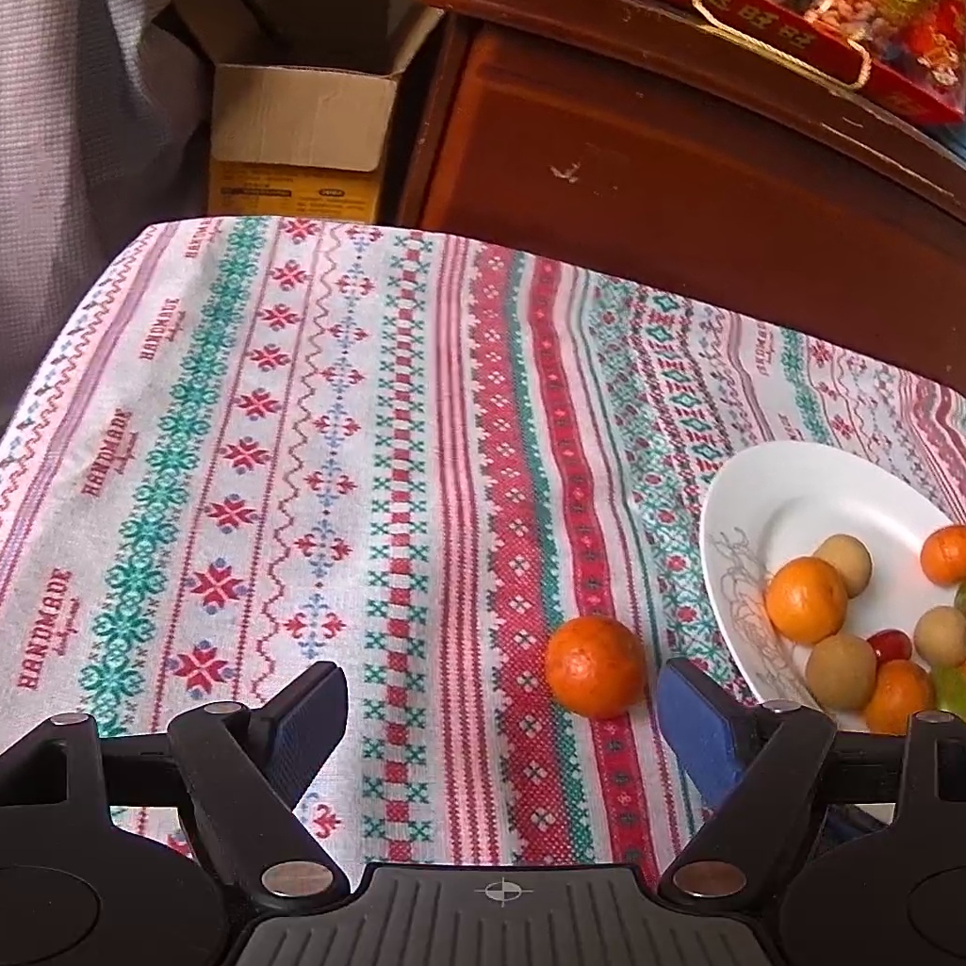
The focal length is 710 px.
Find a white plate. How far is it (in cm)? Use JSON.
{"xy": [778, 498], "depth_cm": 30.2}
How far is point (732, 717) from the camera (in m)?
0.107
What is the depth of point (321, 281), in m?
0.312
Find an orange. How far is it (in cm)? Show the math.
Position in the image: (596, 660)
Edge pixels: (544, 667), (645, 667)
Size in the image = 645 - 544 = 101 px
Actual size ≈ 3.0 cm
Distance = focal length * actual size / size in the image = 710 * 3.0 / 101 = 21.1 cm
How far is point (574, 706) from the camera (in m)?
0.201
